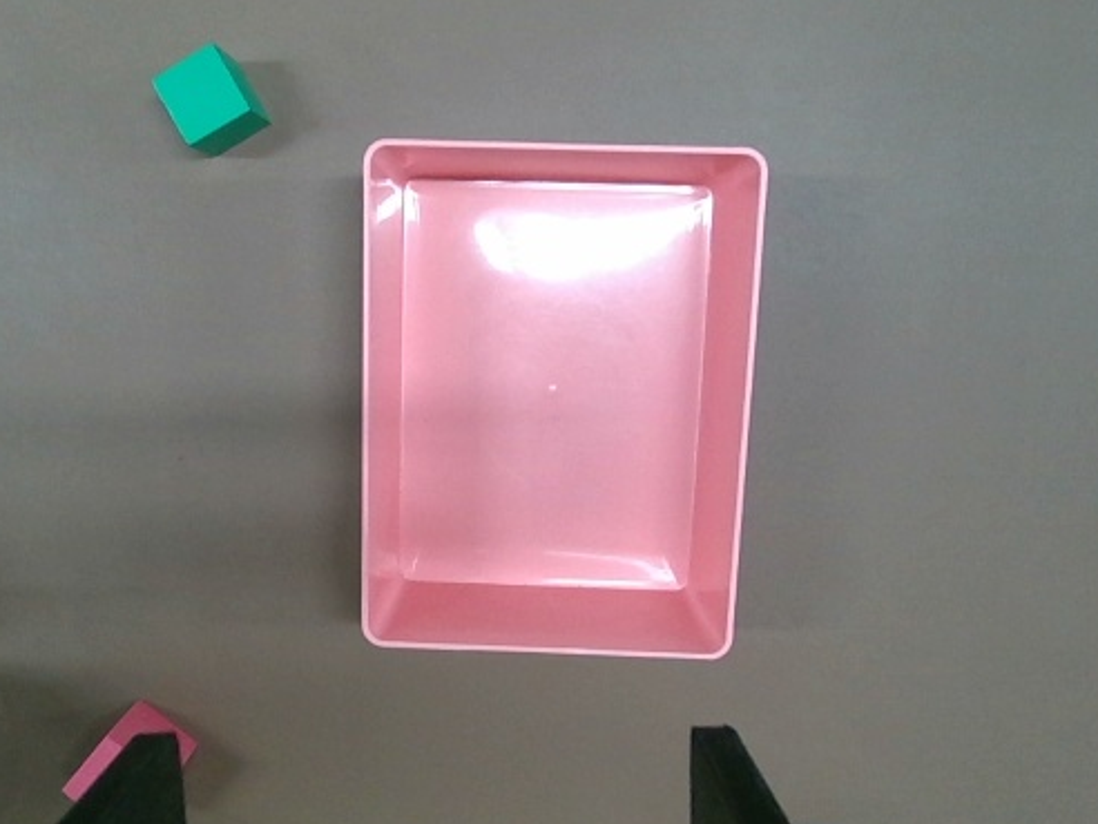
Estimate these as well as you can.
Were the photo printed and hung upside down on a wall, which of the green cube seen at (208,97) or the pink cube seen at (148,713) would be seen nearer the floor?
The green cube
Suppose a gap were cut just big enough for the green cube seen at (208,97) to drop through. Could the pink bin seen at (561,293) be dropped through it?
No
If the pink bin seen at (561,293) and the green cube seen at (208,97) were each laid flat in a case, which would need the shorter case, the pink bin seen at (561,293) or the green cube seen at (208,97)?
The green cube
